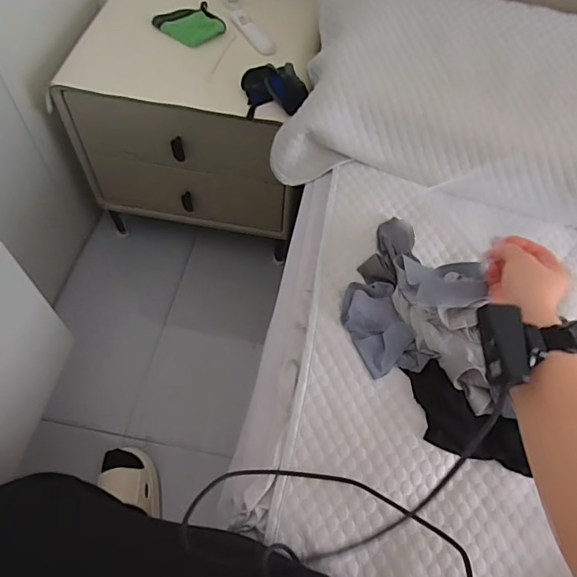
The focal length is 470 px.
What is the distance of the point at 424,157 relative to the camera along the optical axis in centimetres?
74.3

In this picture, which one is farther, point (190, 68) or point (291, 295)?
point (190, 68)

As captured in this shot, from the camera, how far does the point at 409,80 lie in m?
0.73

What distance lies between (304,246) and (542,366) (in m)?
0.38

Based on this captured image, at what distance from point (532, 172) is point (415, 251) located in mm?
225

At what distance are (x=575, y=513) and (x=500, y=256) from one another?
0.27 m

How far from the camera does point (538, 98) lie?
71.7cm

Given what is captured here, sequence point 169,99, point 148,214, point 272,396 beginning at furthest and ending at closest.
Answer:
point 148,214
point 169,99
point 272,396

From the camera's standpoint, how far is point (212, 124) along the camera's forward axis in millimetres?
896

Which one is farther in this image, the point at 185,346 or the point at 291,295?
the point at 185,346

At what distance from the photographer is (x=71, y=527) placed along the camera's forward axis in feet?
1.62

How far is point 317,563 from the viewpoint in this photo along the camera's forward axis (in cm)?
48.7

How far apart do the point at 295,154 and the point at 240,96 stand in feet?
0.62

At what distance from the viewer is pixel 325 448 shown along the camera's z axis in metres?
0.53

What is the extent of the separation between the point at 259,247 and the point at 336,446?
30.60 inches

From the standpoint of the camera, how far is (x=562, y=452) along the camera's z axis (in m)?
0.35

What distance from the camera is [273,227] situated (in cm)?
113.0

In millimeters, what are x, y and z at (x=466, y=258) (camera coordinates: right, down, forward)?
(257, -44, 677)

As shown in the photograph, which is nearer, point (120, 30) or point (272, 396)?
point (272, 396)

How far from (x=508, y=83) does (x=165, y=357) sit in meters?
0.98

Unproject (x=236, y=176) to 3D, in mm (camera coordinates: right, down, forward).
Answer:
(-111, -240, 1018)

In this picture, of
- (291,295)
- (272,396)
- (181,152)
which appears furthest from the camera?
(181,152)

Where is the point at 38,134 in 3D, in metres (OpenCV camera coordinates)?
(-0.513, -0.315, 0.971)
